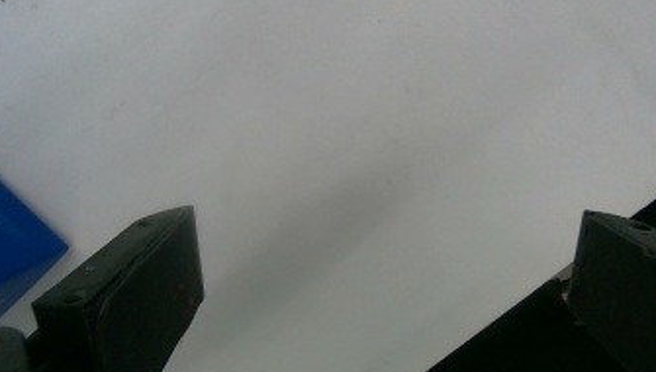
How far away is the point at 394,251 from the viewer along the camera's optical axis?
166 mm

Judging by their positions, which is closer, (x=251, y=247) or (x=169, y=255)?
(x=169, y=255)

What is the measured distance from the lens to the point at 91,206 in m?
0.156

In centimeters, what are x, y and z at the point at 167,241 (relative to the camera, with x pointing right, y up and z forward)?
(-3.2, -1.1, 8.4)

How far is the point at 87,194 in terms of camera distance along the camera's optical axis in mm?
155

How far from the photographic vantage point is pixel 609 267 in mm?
82

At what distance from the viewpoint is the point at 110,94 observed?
150 mm

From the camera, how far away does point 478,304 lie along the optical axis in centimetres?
17.2

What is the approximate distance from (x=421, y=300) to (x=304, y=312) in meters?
0.048

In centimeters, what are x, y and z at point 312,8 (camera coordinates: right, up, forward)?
(-0.5, 6.1, 14.9)

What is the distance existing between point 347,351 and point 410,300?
0.033m

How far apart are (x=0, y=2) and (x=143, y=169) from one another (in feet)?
0.229

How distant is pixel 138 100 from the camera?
151mm

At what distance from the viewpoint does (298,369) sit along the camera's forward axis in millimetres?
172

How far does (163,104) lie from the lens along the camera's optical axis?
151 mm

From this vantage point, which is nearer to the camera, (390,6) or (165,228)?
(165,228)

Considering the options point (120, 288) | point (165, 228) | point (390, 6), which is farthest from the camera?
point (390, 6)

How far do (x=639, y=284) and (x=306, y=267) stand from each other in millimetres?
112

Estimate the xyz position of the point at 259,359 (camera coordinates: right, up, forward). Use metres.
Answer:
(-0.028, -0.070, 0.171)

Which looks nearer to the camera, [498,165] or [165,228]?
[165,228]

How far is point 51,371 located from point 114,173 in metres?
0.106

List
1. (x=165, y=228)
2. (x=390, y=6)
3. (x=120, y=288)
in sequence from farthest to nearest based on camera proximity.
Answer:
1. (x=390, y=6)
2. (x=165, y=228)
3. (x=120, y=288)

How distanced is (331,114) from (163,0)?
68 millimetres
